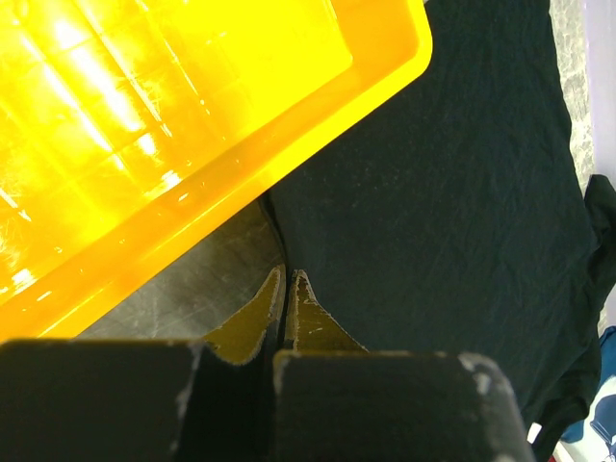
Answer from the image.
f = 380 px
depth of the surface at x=341, y=315: 31 centimetres
the surface at x=255, y=246 distance from lens: 26 centimetres
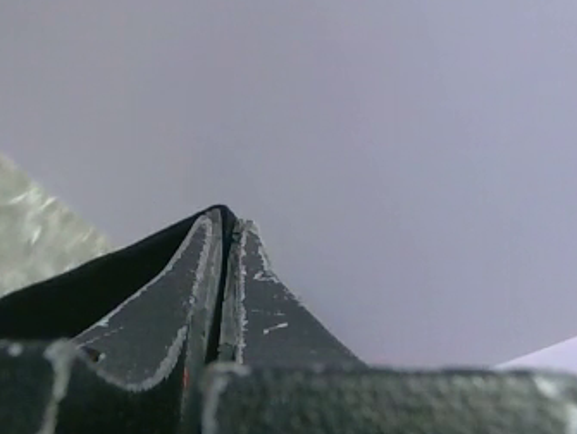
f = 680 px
depth of the surface at x=262, y=390: 3 centimetres
the surface at x=457, y=52 distance from lens: 73 centimetres
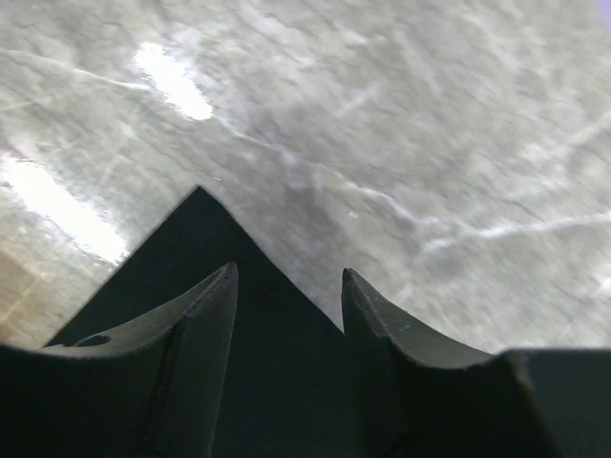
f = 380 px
depth of the surface at x=164, y=349: 7 centimetres
the surface at x=410, y=226 distance from lens: 21 centimetres
